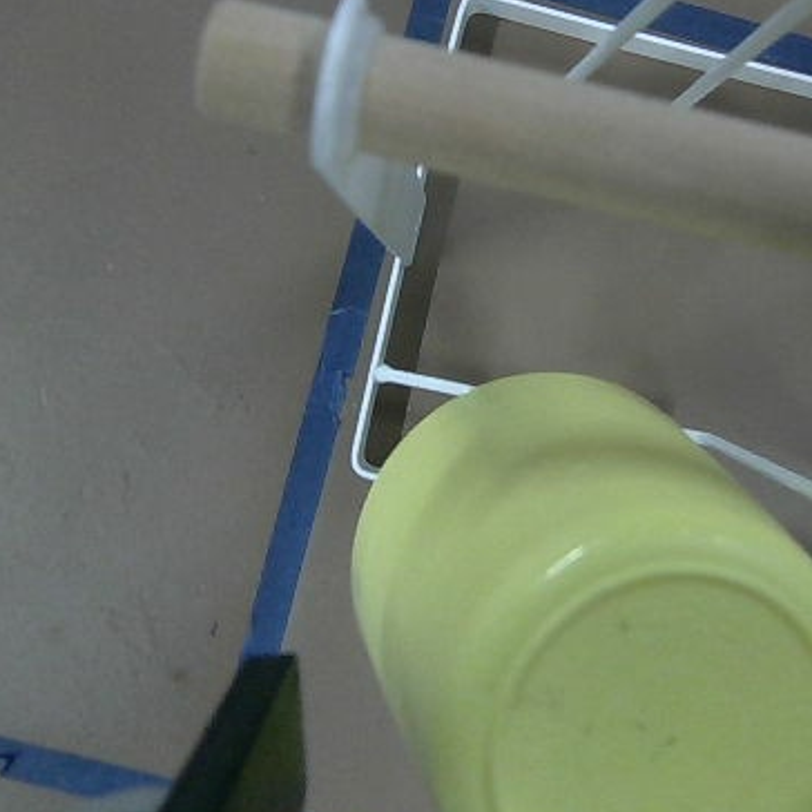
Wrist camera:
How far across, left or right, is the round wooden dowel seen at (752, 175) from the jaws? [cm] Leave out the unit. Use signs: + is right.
+1.2
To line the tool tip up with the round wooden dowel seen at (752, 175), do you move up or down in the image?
up
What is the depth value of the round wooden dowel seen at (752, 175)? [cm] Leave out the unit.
11.0
